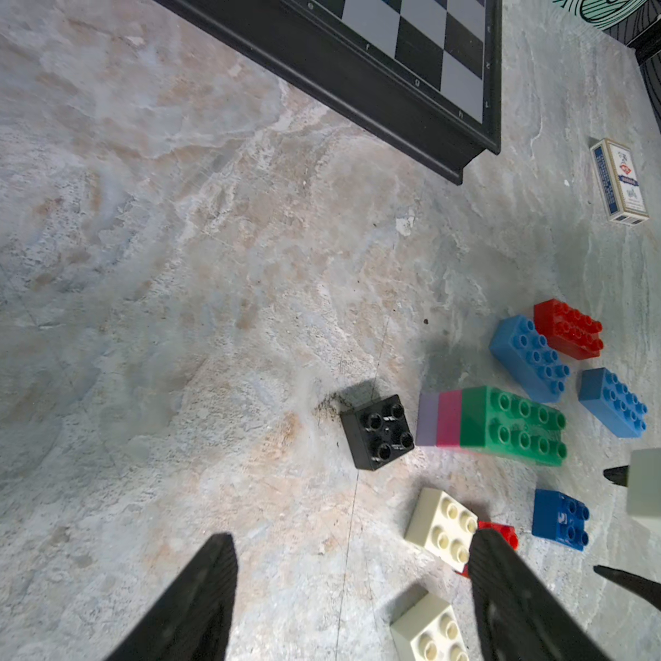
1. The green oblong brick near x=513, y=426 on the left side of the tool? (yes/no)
no
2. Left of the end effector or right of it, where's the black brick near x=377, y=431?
right
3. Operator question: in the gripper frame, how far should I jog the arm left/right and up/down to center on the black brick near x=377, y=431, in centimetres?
right: 1.4 cm, down: 4.9 cm
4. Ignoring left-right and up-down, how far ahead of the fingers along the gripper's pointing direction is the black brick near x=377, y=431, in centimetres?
approx. 10.0 cm
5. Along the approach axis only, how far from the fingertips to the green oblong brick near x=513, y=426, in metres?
approx. 0.102 m
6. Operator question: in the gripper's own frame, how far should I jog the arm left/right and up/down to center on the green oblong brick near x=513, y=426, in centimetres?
right: 9.1 cm, down: 4.8 cm
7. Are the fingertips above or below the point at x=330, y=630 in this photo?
above
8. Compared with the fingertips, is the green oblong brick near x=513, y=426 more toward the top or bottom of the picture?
top
